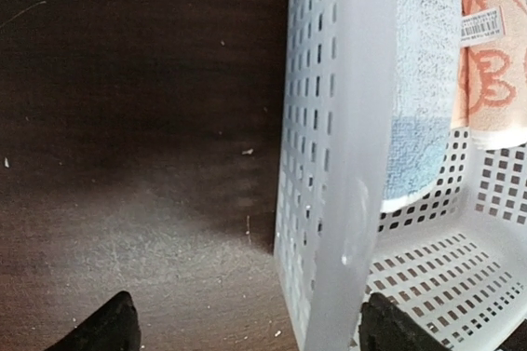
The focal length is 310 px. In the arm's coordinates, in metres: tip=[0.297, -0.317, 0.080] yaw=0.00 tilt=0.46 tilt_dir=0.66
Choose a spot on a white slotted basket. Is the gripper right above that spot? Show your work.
White slotted basket: at (454, 260)
Going straight down, the gripper lands at: (199, 233)
Error right in the image ≈ 0.176 m
Error up in the image ≈ -0.041 m
Image right, in the arm's axes = (cos(yaw), sin(yaw)) = (cos(0.00), sin(0.00)) = (1.000, 0.000)
Image up, in the arm's axes = (-sin(yaw), cos(yaw)) = (0.000, 1.000)
Move = error right * image right + error up * image up = 0.176 * (1.000, 0.000) + (-0.041) * (0.000, 1.000) = (0.176, -0.041) m
New position = tip + move = (0.297, -0.317) + (0.176, -0.041) = (0.473, -0.358) m
Length of the move = sqrt(0.176^2 + (-0.041)^2) = 0.181 m
Lined up (within 0.02 m)? 0.181 >= 0.02, so no
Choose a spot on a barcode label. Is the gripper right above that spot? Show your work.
Barcode label: at (483, 27)
Going straight down, the gripper lands at: (199, 233)
Error right in the image ≈ 0.144 m
Error up in the image ≈ 0.116 m
Image right, in the arm's axes = (cos(yaw), sin(yaw)) = (cos(0.00), sin(0.00)) = (1.000, 0.000)
Image up, in the arm's axes = (-sin(yaw), cos(yaw)) = (0.000, 1.000)
Move = error right * image right + error up * image up = 0.144 * (1.000, 0.000) + 0.116 * (0.000, 1.000) = (0.144, 0.116) m
New position = tip + move = (0.297, -0.317) + (0.144, 0.116) = (0.441, -0.201) m
Length of the move = sqrt(0.144^2 + 0.116^2) = 0.185 m
Lined up (within 0.02 m)? 0.185 >= 0.02, so no
